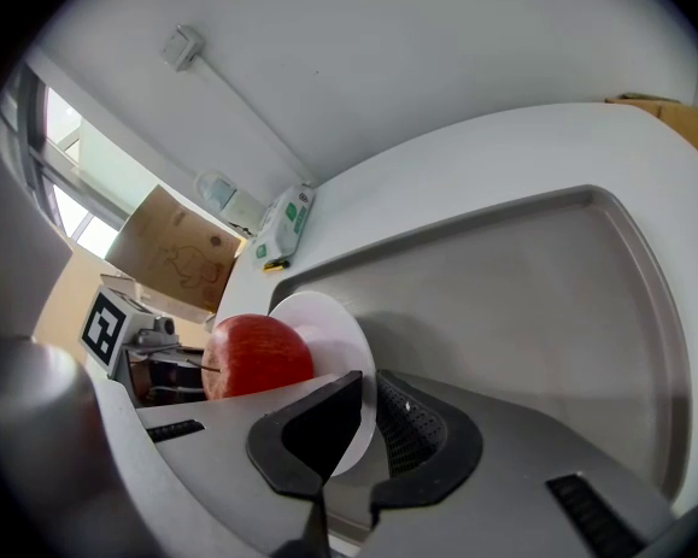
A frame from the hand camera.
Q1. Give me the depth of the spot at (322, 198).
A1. about 368 millimetres

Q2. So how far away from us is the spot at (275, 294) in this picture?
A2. about 242 millimetres

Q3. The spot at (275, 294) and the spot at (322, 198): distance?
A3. about 232 millimetres

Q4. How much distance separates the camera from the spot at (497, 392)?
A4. about 79 millimetres

